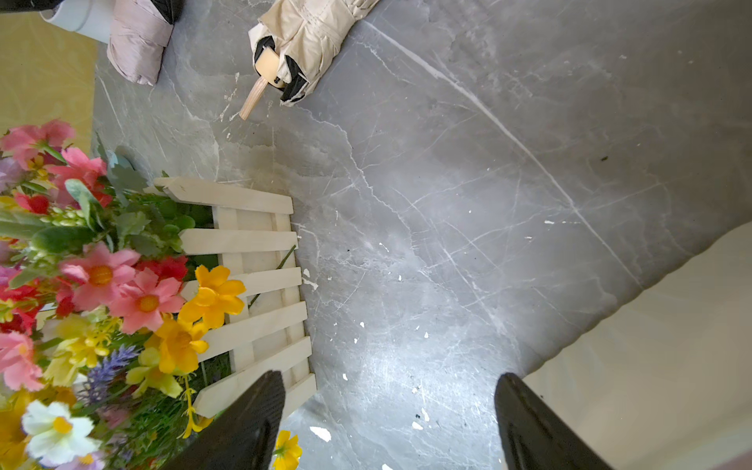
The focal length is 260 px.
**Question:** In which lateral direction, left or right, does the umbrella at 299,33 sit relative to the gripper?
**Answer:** Pretty sure it's left.

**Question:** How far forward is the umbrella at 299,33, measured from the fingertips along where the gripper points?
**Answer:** The umbrella at 299,33 is 21.6 centimeters ahead.

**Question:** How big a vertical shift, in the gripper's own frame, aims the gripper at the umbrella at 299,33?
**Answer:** Shift 13.3 centimeters up to line up.

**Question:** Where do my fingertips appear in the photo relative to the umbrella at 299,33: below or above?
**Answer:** The fingertips appear below the umbrella at 299,33 in the photo.

